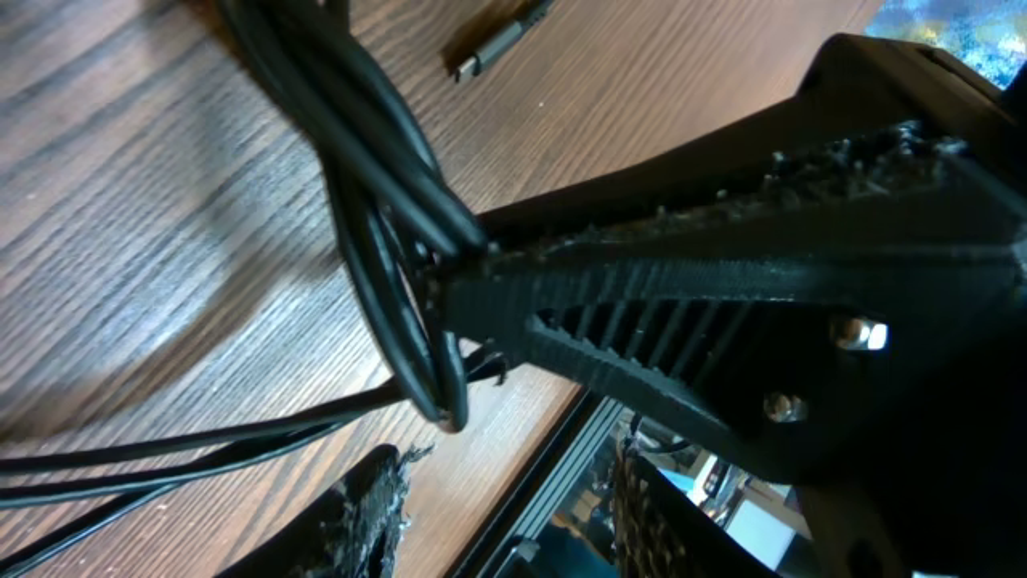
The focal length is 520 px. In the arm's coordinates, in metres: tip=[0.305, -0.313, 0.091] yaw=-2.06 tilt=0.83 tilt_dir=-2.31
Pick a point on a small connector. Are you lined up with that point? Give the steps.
Small connector: pixel (504, 39)
Spot straight below the gripper: (258, 260)
Offset right in the picture ~ 0.097 m
Offset up in the picture ~ 0.046 m
Picture right, in the arm's axes = (cos(yaw), sin(yaw)) = (cos(-2.06), sin(-2.06)) = (-0.470, -0.883)
Picture up, in the arm's axes = (-sin(yaw), cos(yaw)) = (0.883, -0.470)
Move = offset right * picture right + offset up * picture up = 0.097 * (-0.470, -0.883) + 0.046 * (0.883, -0.470) = (-0.005, -0.107) m
New position = tip + move = (0.305, -0.313) + (-0.005, -0.107) = (0.300, -0.420) m
Length of the move = sqrt((-0.005)**2 + (-0.107)**2) = 0.107 m
Lined up (within 0.02 m)? 0.107 >= 0.02, so no
